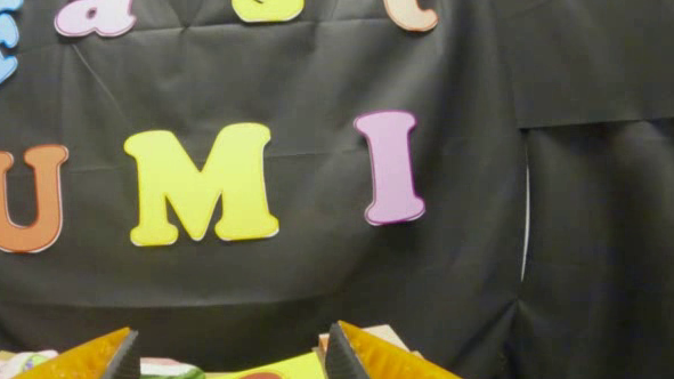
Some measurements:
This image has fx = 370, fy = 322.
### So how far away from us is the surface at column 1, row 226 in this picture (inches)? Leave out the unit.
25.2

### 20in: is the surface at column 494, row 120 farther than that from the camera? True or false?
True.

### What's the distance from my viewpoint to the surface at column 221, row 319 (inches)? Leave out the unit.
31.3

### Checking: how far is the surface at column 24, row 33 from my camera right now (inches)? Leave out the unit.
25.3

